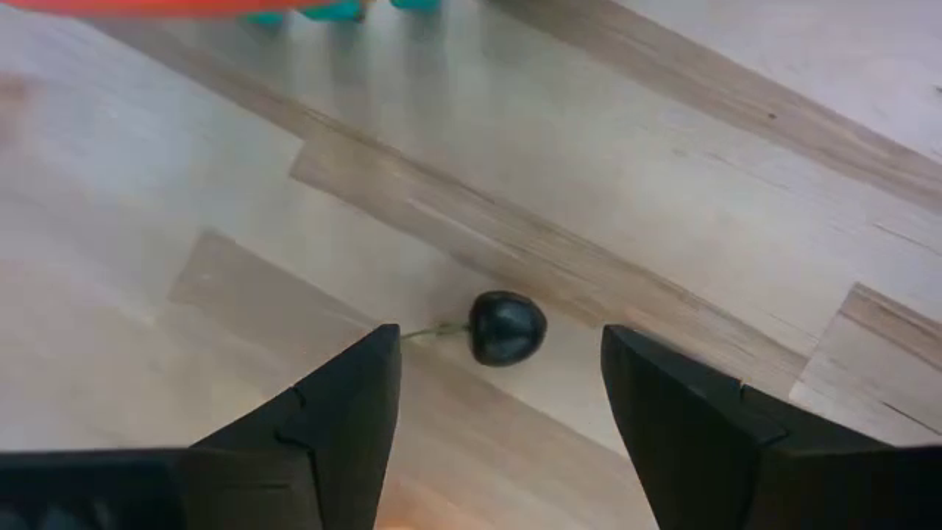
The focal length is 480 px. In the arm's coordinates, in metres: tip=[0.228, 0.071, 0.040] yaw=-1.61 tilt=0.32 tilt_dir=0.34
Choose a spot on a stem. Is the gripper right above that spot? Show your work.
Stem: at (437, 331)
Spot straight below the gripper: (517, 314)
Offset right in the image ~ -0.027 m
Offset up in the image ~ -0.008 m
Image right, in the arm's axes = (cos(yaw), sin(yaw)) = (cos(-1.61), sin(-1.61)) = (-0.039, -0.999)
Image up, in the arm's axes = (-sin(yaw), cos(yaw)) = (0.999, -0.039)
Move = offset right * image right + offset up * image up = -0.027 * (-0.039, -0.999) + (-0.008) * (0.999, -0.039) = (-0.007, 0.027) m
Target = tip + move = (0.228, 0.071) + (-0.007, 0.027) = (0.221, 0.098) m
Length of the move = sqrt((-0.007)**2 + 0.027**2) = 0.028 m
Lined up (within 0.02 m)? 0.028 >= 0.02, so no
